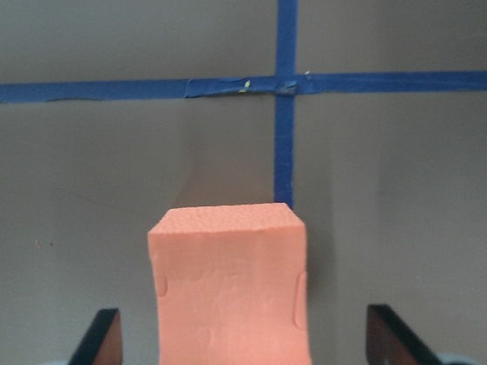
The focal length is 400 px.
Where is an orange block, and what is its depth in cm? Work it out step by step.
Pixel: (229, 263)
Edges: (157, 296), (304, 289)
Span in the image = √((304 − 157)² + (296 − 289)²) = 147 px
Actual span ≈ 5.5 cm
Distance = focal length × actual span / span in the image = 400 × 5.5 / 147 = 15.0 cm
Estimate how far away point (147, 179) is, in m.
0.207
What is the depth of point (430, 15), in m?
0.195
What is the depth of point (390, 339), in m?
0.126
